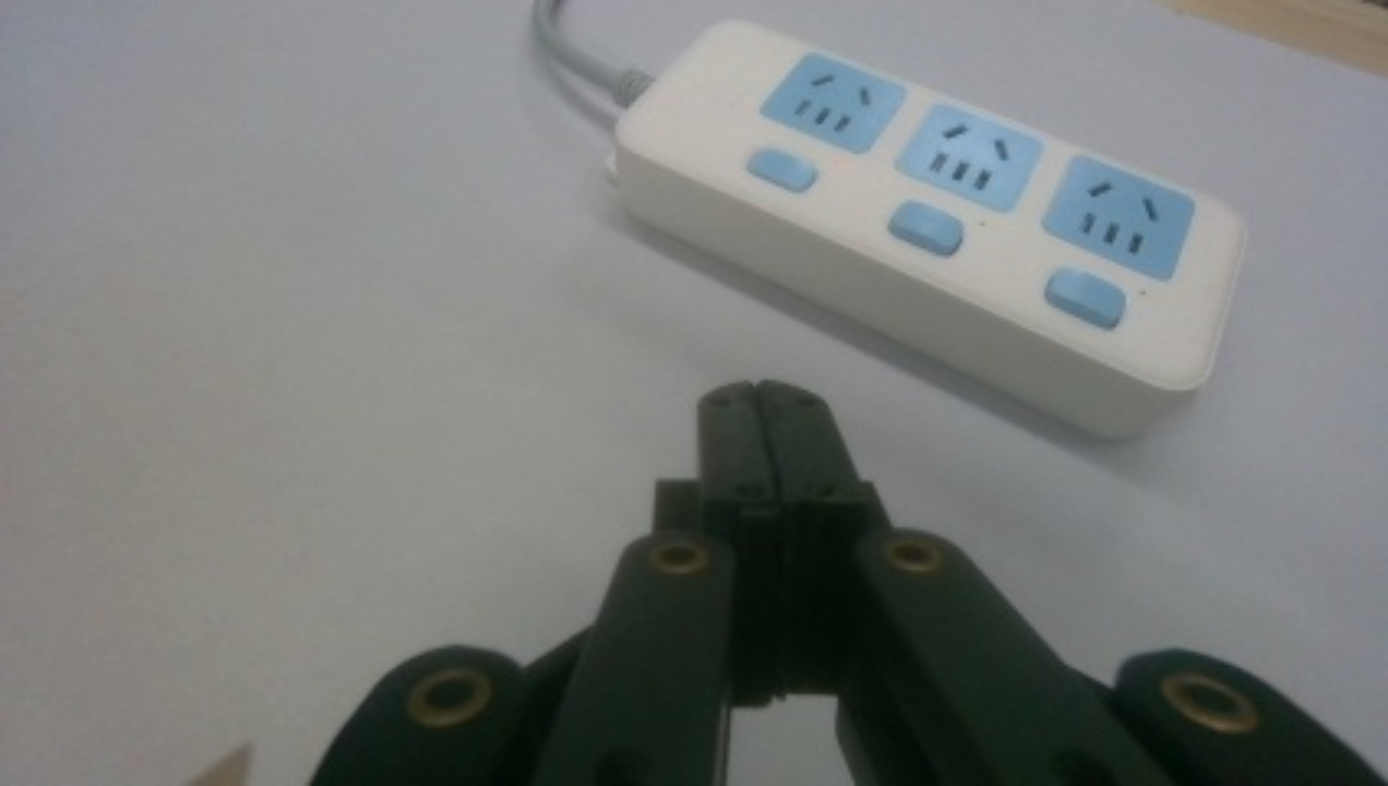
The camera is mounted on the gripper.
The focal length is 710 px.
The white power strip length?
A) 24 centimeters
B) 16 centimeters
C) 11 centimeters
B)
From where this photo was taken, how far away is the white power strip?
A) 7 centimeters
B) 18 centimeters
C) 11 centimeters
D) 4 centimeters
B)
